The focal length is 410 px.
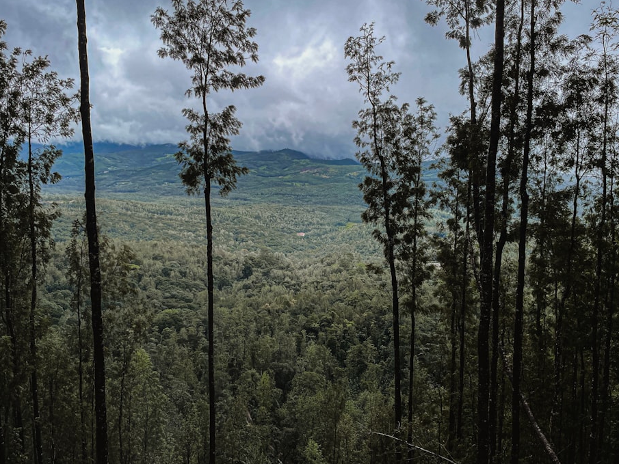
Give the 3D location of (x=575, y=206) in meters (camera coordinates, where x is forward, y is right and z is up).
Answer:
(11.64, 7.68, 0.75)

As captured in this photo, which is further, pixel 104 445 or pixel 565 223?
pixel 565 223

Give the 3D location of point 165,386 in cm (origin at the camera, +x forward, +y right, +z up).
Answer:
(4943, -1709, -1833)

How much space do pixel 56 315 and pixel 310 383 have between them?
38369 mm

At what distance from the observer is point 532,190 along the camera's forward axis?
12264 mm

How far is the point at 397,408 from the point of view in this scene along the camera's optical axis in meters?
12.1

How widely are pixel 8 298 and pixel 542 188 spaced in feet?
54.5

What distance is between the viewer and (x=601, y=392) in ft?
41.9

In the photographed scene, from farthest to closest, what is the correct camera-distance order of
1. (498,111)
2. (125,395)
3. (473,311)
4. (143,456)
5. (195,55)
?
1. (143,456)
2. (125,395)
3. (473,311)
4. (195,55)
5. (498,111)

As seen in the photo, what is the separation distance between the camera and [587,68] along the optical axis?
33.5 ft

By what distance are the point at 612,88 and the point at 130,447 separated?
3220 centimetres

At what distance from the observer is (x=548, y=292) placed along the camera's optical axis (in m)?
13.9

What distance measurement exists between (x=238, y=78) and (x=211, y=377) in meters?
8.15

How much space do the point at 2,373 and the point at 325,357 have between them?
49765 mm

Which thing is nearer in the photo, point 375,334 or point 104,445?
point 104,445

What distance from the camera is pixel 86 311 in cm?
1658

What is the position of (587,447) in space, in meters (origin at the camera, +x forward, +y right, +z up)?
(15.04, 10.28, -7.95)

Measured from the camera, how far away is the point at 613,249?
475 inches

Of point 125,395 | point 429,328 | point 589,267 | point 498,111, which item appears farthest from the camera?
point 429,328

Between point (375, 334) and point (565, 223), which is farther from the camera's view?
point (375, 334)

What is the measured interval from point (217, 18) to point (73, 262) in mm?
10978

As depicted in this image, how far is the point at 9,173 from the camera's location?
12.3 metres

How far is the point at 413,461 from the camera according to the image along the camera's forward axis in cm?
1681
